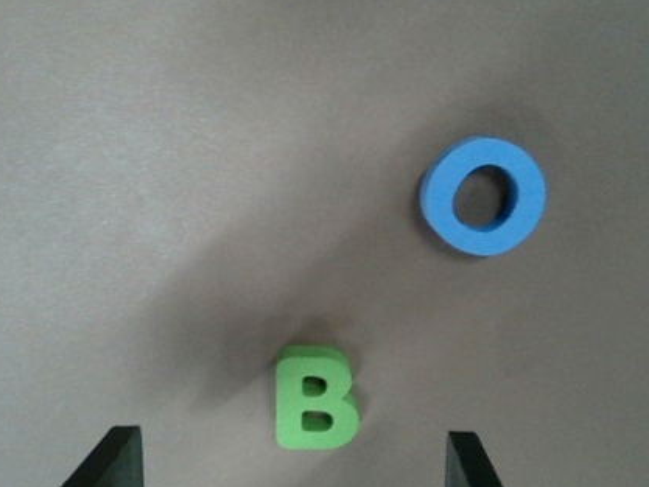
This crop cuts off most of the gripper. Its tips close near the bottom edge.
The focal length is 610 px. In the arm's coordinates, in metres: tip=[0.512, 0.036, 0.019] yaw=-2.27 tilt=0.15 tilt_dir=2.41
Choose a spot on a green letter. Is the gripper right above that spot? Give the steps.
Green letter: pixel (315, 402)
Where the gripper would land: (298, 424)
Error right in the picture ≈ 0.005 m
Error up in the picture ≈ 0.007 m
Picture right, in the arm's axes = (cos(yaw), sin(yaw)) = (cos(-2.27), sin(-2.27)) = (-0.644, -0.765)
Picture up, in the arm's axes = (-sin(yaw), cos(yaw)) = (0.765, -0.644)
Move = error right × picture right + error up × picture up = 0.005 × (-0.644, -0.765) + 0.007 × (0.765, -0.644) = (0.002, -0.008) m
New position = tip + move = (0.512, 0.036) + (0.002, -0.008) = (0.514, 0.028) m
Distance to move = √(0.002² + (-0.008)²) = 0.008 m
Lined up (within 0.02 m)? 0.008 < 0.02, so yes
